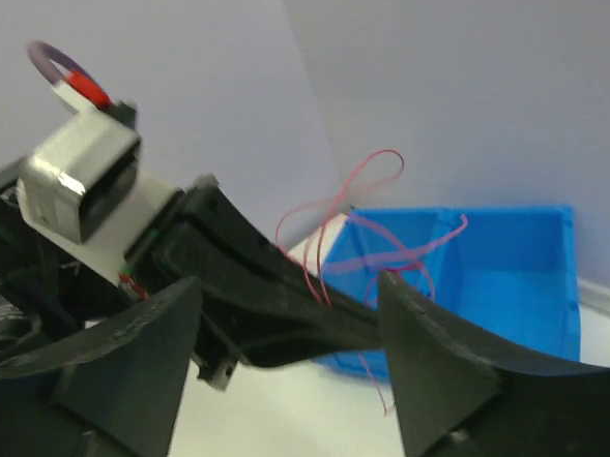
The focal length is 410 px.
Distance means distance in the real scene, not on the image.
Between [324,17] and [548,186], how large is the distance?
41.9 cm

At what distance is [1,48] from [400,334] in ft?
1.958

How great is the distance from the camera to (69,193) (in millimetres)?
151

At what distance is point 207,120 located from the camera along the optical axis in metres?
0.672

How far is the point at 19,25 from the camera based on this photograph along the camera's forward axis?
0.493m

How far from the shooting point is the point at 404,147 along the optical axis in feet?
2.235

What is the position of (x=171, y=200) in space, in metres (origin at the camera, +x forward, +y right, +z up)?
(0.203, -0.067, 0.014)

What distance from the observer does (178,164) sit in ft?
2.173

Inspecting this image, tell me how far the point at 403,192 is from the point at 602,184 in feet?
1.067

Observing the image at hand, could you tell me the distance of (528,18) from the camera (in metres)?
0.430

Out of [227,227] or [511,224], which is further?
[511,224]

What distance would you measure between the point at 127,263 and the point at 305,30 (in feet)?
2.083

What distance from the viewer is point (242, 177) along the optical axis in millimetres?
740

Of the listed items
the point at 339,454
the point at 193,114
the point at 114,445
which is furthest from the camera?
the point at 193,114

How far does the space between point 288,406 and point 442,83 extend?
48.1 cm

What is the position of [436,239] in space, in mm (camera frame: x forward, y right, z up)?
(545, 175, -14)

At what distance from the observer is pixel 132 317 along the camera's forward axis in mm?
100

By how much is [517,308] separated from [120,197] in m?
0.528

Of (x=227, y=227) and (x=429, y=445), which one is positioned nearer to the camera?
(x=429, y=445)

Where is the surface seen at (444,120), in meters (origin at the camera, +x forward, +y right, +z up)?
(0.588, 0.201, 0.156)

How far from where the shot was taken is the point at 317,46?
70.1cm

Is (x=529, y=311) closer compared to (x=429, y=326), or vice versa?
(x=429, y=326)

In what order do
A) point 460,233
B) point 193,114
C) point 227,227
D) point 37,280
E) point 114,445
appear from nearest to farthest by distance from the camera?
1. point 114,445
2. point 227,227
3. point 37,280
4. point 460,233
5. point 193,114
